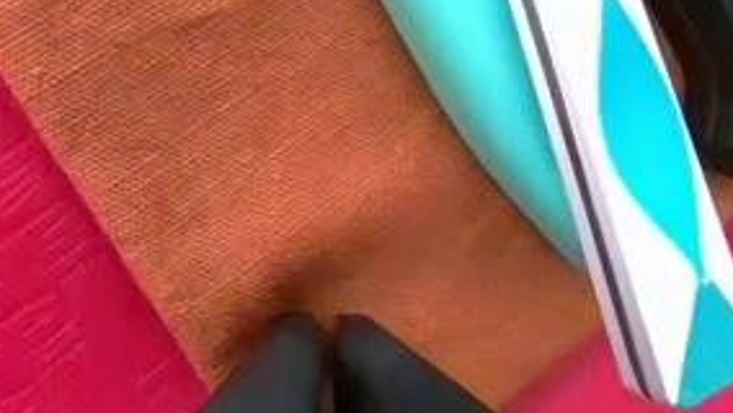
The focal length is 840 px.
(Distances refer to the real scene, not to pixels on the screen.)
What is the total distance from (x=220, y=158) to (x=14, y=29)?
0.026m

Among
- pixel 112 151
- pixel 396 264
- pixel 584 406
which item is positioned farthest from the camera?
pixel 584 406

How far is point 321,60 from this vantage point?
3.88 inches

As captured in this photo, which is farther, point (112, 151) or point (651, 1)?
point (651, 1)

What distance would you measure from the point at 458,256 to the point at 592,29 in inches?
1.43

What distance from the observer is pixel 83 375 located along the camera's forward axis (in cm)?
9.7

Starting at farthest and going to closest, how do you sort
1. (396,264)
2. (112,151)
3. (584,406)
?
(584,406), (396,264), (112,151)

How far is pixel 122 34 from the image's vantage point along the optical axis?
8.5 centimetres

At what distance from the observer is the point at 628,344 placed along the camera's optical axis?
0.322 ft

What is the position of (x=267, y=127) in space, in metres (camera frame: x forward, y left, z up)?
(0.097, 0.012, 0.009)

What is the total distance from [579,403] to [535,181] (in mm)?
49

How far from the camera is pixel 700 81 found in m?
0.115

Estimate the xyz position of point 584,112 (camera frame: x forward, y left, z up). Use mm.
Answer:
(90, -22, 10)

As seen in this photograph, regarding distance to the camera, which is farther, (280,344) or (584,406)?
(584,406)

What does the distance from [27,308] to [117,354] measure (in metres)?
0.012

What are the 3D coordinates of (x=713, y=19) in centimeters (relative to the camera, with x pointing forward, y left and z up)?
(10.7, -4.1, 2.3)

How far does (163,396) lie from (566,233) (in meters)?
0.054

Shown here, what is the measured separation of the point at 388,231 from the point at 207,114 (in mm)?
28

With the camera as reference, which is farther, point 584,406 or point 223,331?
point 584,406

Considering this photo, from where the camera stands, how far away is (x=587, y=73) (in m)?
0.090

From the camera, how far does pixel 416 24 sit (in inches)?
3.68

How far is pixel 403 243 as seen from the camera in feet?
0.356

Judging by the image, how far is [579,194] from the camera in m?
0.095
